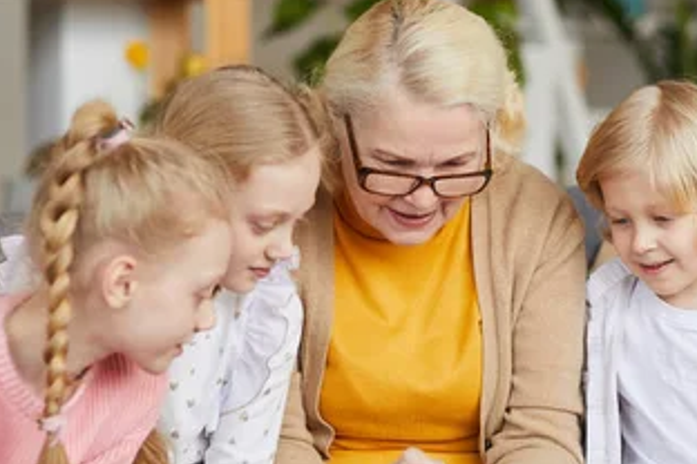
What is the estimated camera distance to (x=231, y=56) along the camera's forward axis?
4695 mm

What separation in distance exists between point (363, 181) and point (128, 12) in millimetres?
2521

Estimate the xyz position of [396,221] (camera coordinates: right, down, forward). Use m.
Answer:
(0.06, -0.01, 2.52)

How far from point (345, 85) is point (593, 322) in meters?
0.46

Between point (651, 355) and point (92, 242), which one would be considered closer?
point (92, 242)

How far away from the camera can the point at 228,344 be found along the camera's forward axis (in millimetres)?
2474

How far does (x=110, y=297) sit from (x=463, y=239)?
0.74 metres

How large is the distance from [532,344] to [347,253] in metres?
0.27

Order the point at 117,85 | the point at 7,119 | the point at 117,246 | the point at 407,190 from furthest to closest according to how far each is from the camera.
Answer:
1. the point at 7,119
2. the point at 117,85
3. the point at 407,190
4. the point at 117,246

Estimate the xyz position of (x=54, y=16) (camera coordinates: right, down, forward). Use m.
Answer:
(-0.71, -0.52, 4.95)

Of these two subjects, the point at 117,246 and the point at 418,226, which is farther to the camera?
the point at 418,226

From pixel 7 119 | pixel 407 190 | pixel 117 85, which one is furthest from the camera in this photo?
pixel 7 119

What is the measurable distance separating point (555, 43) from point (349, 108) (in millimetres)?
3004

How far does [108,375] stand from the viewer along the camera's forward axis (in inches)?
87.3

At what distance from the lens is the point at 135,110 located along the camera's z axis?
4931 mm

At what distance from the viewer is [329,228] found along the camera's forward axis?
263cm

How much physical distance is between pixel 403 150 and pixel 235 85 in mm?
233

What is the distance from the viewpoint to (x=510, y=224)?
2.65 metres

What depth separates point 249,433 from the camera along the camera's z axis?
246cm

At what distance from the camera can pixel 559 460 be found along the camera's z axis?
8.35 ft

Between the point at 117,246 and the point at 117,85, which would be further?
the point at 117,85

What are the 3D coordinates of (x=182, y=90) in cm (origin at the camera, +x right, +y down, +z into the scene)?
(-20, -17, 241)

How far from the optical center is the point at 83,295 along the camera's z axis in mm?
2081
